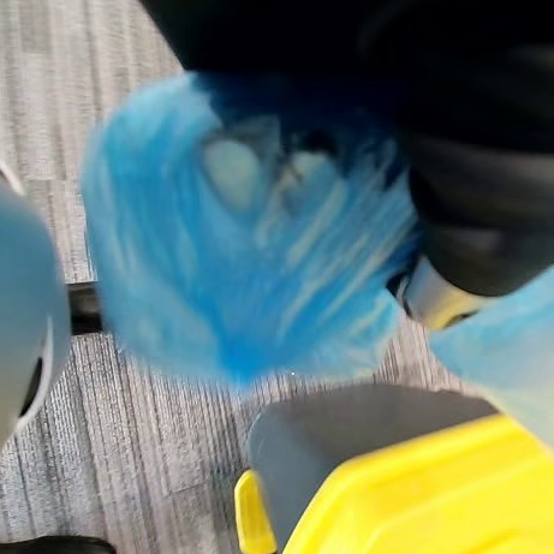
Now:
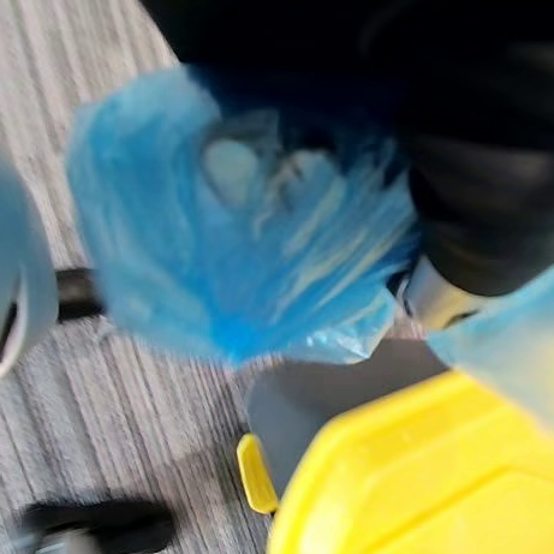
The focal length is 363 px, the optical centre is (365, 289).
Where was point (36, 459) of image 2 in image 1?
[38, 474]
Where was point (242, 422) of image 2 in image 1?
[243, 457]
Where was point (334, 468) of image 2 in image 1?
[342, 515]
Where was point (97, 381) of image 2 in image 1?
[109, 400]
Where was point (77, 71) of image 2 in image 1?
hidden
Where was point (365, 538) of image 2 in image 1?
out of view
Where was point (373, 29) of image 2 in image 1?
on the gripper
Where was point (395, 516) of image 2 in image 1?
out of view
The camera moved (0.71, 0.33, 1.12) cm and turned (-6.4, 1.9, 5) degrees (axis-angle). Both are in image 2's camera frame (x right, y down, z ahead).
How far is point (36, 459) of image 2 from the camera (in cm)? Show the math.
Match in image 1: (38, 474)
Lens distortion: small
Without the rotation = (38, 474) rotated by (6.4, -1.9, -5) degrees = (49, 457)
Shift in x = 49 - 36 = 13 px
Pixels from centre = 49 - 365 = -316 px
Depth = (focal length * move right - pixels from centre * move ahead) / shift = (363 * 0.71 - (-316) * 1.12) / 13 = (257.73 - (-353.92)) / 13 = 611.65 / 13 = 47.0 cm
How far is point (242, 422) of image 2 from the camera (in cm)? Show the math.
Match in image 1: (243, 457)
Lens distortion: small
Without the rotation = (243, 457) rotated by (6.4, -1.9, -5) degrees = (248, 422)
Shift in x = 248 - 242 = 6 px, too small to triangulate
Estimated depth ≈ 57.9 cm
